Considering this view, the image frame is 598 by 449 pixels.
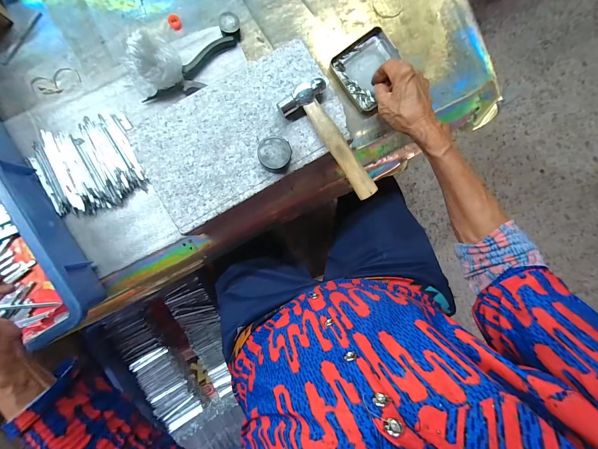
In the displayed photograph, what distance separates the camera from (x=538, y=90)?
1.039m

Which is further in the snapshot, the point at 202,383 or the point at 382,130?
the point at 202,383

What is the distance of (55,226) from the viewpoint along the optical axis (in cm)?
36.0

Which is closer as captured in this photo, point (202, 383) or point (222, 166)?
point (222, 166)

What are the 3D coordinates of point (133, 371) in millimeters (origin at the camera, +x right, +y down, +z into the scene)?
(-391, 348, 606)

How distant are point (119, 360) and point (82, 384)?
1.237ft

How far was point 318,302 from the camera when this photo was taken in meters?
0.349

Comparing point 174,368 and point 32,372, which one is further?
point 174,368

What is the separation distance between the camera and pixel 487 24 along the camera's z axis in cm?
105.7

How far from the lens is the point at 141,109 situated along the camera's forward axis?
376mm

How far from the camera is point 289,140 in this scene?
0.313 meters

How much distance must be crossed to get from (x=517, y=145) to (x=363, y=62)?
3.202 feet

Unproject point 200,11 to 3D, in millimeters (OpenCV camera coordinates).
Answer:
(-152, -327, 394)

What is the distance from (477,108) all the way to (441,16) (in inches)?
6.14

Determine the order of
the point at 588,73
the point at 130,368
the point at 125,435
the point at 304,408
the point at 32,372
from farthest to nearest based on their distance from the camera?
the point at 588,73
the point at 130,368
the point at 125,435
the point at 32,372
the point at 304,408

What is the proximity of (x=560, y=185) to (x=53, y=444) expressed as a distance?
1517 millimetres

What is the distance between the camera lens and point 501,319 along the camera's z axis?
261mm

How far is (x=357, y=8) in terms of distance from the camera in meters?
0.402

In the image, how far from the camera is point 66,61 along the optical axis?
377 millimetres

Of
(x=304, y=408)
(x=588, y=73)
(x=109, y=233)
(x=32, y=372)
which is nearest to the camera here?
(x=304, y=408)

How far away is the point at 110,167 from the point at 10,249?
18.7 centimetres

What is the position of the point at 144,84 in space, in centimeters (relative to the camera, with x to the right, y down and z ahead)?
(-21.2, -19.1, 35.2)

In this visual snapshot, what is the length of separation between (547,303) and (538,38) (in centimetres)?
138.9
